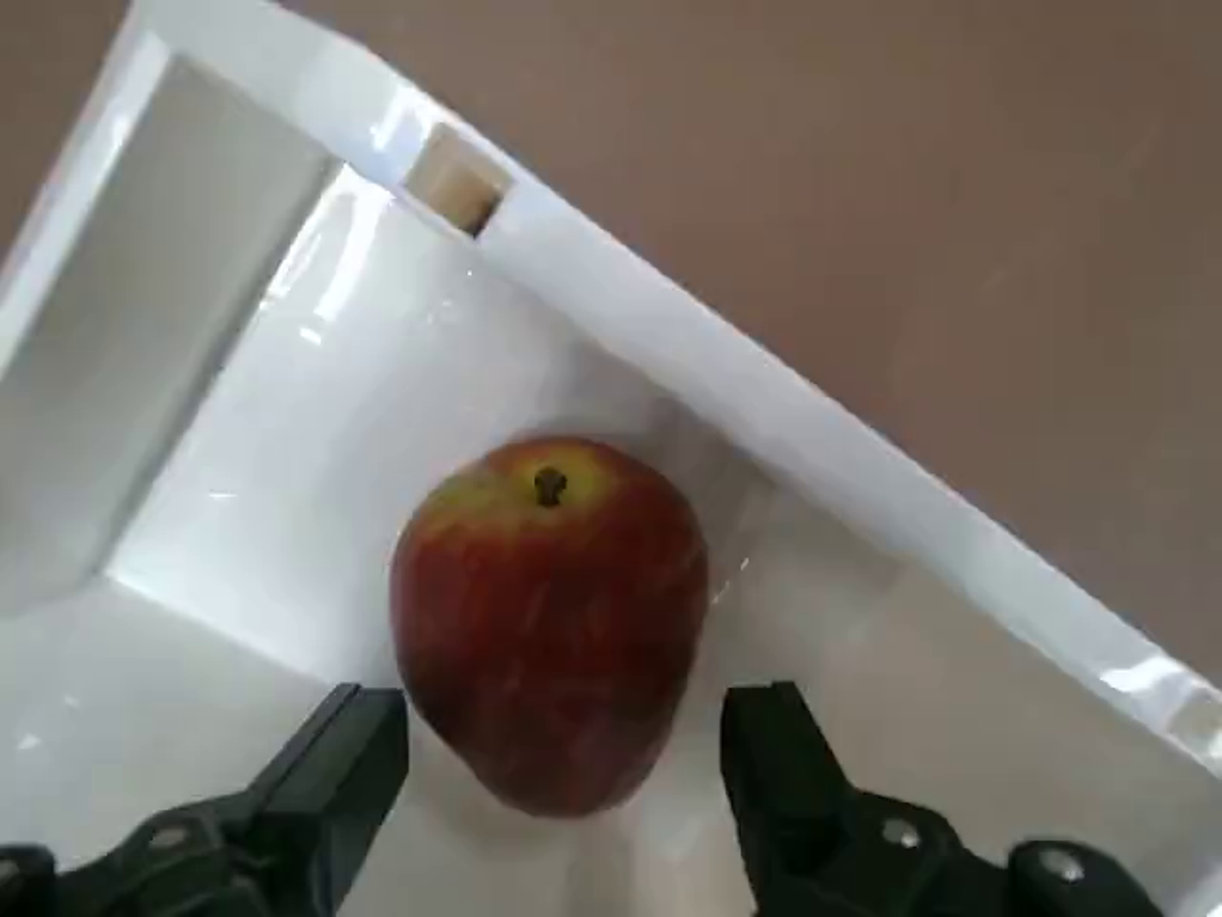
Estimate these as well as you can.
open gripper how much for the roundish dark-red apple near (550, 627) in centimeters? No need to be exact.
Answer: 7
